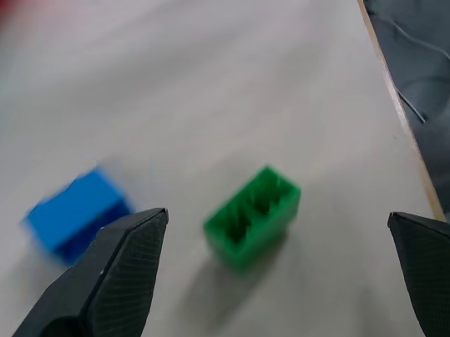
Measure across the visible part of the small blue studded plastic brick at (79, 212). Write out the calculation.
Real size ≈ 3.1 cm
Edge pixels: (42, 245), (112, 183)
Size in pixels = √((112 - 42)² + (245 - 183)²) = 94 px
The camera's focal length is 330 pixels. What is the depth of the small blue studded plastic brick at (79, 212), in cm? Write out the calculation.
Depth = focal length × real size / size in pixels = 330 × 3.1 / 94 = 10.9 cm
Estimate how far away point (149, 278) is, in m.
0.087
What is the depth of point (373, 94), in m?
0.167
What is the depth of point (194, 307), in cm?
11.5
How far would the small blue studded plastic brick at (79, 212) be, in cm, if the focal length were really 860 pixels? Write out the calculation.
Depth = focal length × real size / size in pixels = 860 × 3.1 / 94 = 28.4 cm
